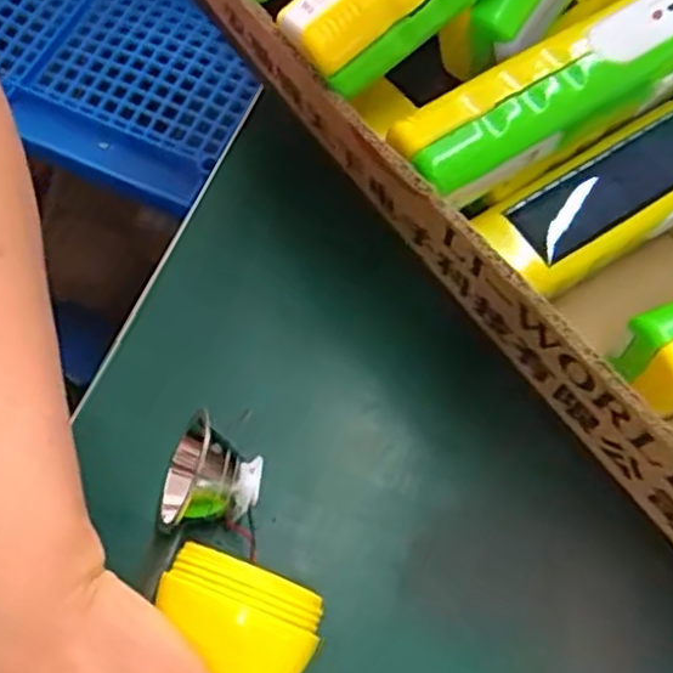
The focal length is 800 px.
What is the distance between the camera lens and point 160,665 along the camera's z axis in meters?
0.226

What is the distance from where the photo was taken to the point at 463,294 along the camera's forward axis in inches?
12.04

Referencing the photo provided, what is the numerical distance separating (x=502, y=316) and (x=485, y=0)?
11.3 cm

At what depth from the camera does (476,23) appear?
29.3cm

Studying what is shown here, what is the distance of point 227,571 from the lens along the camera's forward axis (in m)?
0.241

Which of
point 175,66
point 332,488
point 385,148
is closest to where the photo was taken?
point 385,148

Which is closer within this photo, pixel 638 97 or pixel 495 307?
pixel 495 307

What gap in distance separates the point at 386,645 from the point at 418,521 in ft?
0.146

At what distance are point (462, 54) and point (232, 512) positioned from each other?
7.67 inches

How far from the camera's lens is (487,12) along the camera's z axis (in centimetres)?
29.0

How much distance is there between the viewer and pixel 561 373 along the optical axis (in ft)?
0.897

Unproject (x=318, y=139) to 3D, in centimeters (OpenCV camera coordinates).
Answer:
(-0.8, -8.5, 33.8)

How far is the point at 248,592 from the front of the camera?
240 mm

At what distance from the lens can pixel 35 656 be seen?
220mm

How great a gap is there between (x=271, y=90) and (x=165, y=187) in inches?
8.84

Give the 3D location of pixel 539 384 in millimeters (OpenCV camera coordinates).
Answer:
(72, 17, 298)

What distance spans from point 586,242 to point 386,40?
0.351 ft

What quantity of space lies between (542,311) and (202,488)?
0.127 metres

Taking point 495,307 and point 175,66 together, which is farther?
point 175,66

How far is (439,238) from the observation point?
0.941ft

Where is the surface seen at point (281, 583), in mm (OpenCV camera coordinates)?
(-17, 73, 243)

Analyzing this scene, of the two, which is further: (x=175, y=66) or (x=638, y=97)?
(x=175, y=66)

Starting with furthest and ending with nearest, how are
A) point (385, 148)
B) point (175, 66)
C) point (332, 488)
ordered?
1. point (175, 66)
2. point (332, 488)
3. point (385, 148)
